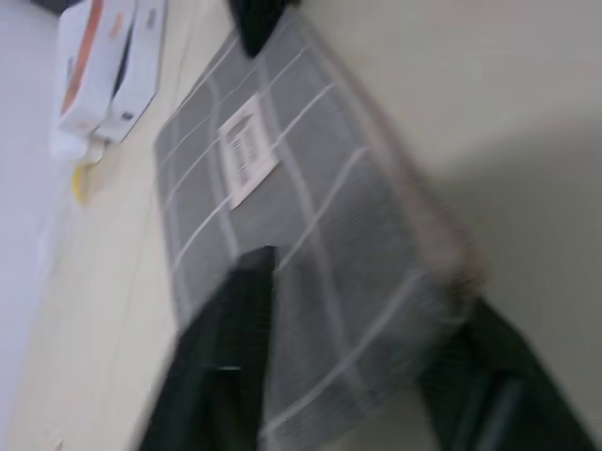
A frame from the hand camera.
[request] Of point (293, 427) and point (179, 270), which lies nearer to the camera?
[reply] Point (293, 427)
[request] Of point (308, 256) and point (112, 165), which lies nearer to the camera?
[reply] Point (308, 256)
[request] Of point (363, 137) and point (261, 52), which lies nearer to the camera?
[reply] Point (363, 137)
[request] I'm wondering how far point (363, 137) is from point (308, 256).
[reply] Approximately 3.8 cm
